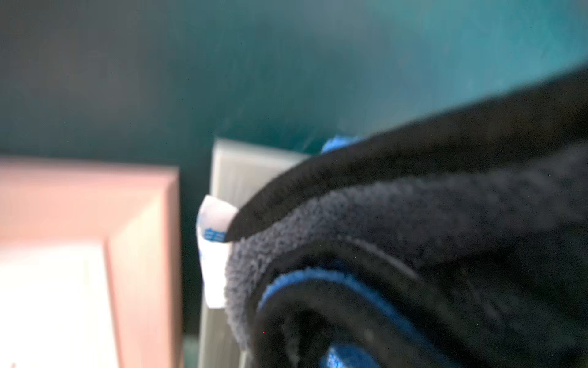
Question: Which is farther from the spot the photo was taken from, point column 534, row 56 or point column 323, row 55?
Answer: Point column 534, row 56

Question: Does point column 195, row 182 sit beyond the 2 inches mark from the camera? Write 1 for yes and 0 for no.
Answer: 1

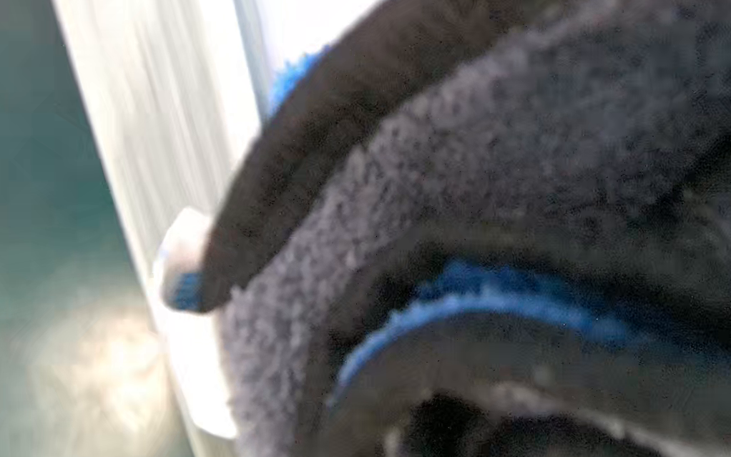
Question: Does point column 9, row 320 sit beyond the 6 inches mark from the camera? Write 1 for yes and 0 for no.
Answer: 0

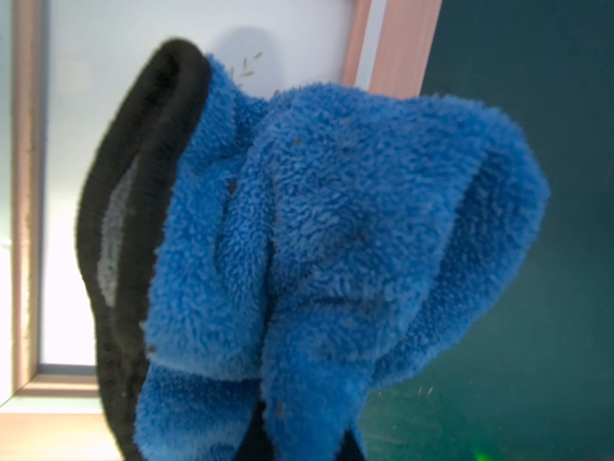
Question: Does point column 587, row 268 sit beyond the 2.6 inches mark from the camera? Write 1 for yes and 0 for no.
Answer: 1

